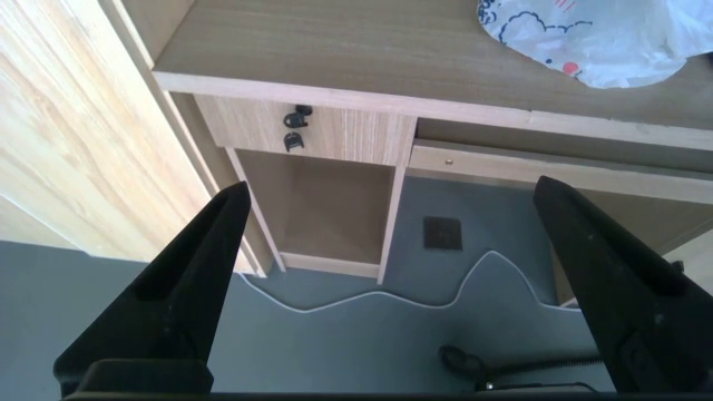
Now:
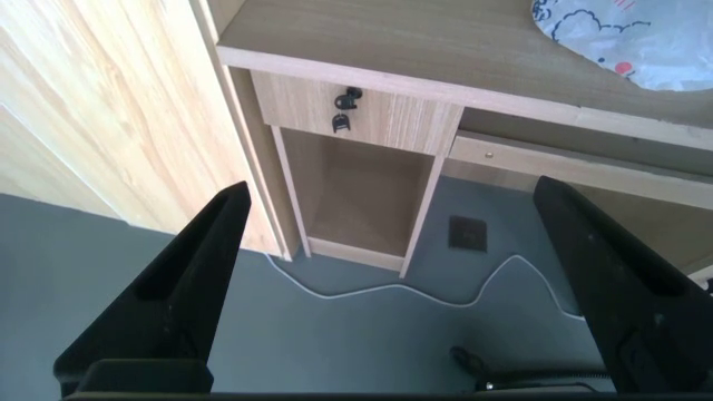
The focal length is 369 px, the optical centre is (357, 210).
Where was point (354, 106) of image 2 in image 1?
[305, 124]
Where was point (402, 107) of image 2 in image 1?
[355, 121]
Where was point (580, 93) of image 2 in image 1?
[531, 96]
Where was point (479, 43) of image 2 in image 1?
[427, 51]
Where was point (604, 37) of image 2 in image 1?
[549, 38]
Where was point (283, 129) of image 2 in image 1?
[237, 150]
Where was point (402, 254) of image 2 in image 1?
[377, 261]
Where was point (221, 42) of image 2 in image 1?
[156, 68]
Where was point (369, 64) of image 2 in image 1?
[314, 80]
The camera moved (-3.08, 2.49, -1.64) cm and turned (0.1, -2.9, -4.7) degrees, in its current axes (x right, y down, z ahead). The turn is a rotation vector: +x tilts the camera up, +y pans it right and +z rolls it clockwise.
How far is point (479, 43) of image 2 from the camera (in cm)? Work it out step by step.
Same point in image 1: (427, 51)
Lens distortion: small
With the camera's turn undone = (427, 51) rotated by (-0.1, 2.9, 4.7) degrees = (459, 57)
Disparity in x = 459 - 479 = -20 px
Pixels from centre = 459 - 357 = 102 px
Depth = (focal length * move right - pixels from centre * move ahead) / disparity = (369 * (-3.08) - 102 * (-1.64)) / (-20) = (-1136.52 - (-167.28)) / (-20) = -969.24 / (-20) = 48.5 cm
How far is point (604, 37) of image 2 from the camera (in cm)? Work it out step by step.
Same point in image 1: (549, 38)
Lens distortion: small
With the camera's turn undone = (549, 38) rotated by (-0.1, 2.9, 4.7) degrees = (587, 51)
Disparity in x = 587 - 604 = -17 px
Pixels from centre = 587 - 357 = 230 px
Depth = (focal length * move right - pixels from centre * move ahead) / disparity = (369 * (-3.08) - 230 * (-1.64)) / (-17) = (-1136.52 - (-377.2)) / (-17) = -759.32 / (-17) = 44.7 cm
